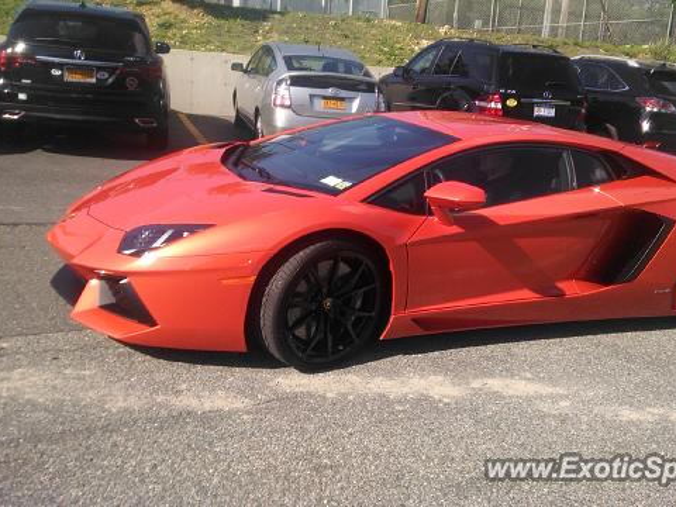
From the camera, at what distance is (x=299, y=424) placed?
362cm

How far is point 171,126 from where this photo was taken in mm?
13467

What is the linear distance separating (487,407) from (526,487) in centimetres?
67

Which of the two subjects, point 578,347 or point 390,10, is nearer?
point 578,347

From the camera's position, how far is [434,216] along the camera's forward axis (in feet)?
14.1

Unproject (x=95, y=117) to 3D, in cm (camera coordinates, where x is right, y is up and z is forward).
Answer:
(-271, 152, 941)

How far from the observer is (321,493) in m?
3.13

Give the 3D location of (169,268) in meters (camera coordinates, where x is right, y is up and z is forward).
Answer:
(-0.76, -0.07, 3.81)

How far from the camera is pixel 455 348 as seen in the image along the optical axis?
4.62 m

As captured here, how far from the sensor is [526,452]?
140 inches

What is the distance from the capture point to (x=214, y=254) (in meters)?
3.86

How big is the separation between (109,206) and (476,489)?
7.99 ft

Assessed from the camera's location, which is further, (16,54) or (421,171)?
(16,54)

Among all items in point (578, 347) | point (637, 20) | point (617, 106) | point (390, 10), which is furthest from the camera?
point (390, 10)

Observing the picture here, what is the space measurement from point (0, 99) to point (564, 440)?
7744 mm

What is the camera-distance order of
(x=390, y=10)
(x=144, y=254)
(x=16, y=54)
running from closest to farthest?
(x=144, y=254) → (x=16, y=54) → (x=390, y=10)

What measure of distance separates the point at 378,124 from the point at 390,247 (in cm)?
135

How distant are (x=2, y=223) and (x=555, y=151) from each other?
4.16 m

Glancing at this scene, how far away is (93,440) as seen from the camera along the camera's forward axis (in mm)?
3371

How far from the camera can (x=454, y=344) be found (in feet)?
15.3

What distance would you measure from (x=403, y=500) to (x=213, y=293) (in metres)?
1.33

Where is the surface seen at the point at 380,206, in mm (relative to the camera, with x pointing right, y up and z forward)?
(219, 240, 4229)

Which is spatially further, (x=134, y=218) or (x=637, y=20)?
(x=637, y=20)
